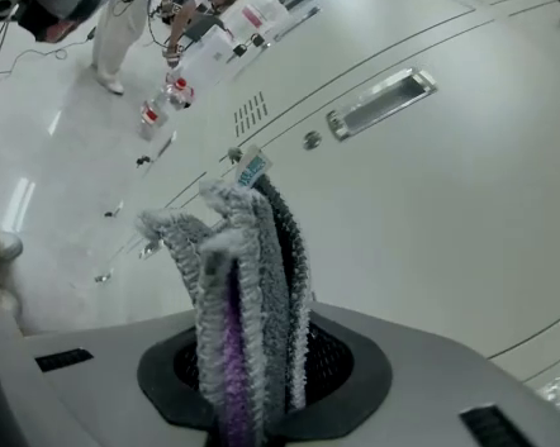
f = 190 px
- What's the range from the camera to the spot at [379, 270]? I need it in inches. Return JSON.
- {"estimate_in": 5.2}
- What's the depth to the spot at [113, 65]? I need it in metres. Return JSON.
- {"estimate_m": 0.849}
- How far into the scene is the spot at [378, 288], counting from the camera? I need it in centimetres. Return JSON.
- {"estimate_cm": 13.0}
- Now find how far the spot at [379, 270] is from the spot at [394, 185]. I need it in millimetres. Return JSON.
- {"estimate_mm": 65}
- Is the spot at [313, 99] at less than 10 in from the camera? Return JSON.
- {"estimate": true}
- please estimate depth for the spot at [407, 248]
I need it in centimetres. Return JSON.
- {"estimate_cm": 12.4}
